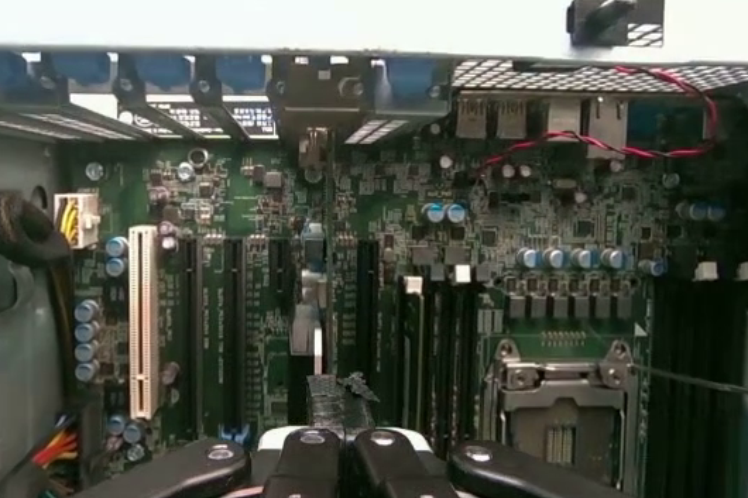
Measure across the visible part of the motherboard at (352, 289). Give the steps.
Real span: about 27.3 cm
Edge pixels: (77, 281), (653, 298)
Span in pixels = sqrt((653 - 77)^2 + (298 - 281)^2) = 576 px
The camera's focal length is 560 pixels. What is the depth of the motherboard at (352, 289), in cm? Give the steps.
Depth = focal length * real span / span in pixels = 560 * 27.3 / 576 = 26.5 cm
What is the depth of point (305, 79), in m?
0.143
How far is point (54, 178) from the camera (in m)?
0.250
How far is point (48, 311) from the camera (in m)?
0.247
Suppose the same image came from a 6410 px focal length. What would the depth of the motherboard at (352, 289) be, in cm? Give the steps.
Depth = focal length * real span / span in pixels = 6410 * 27.3 / 576 = 303.8 cm
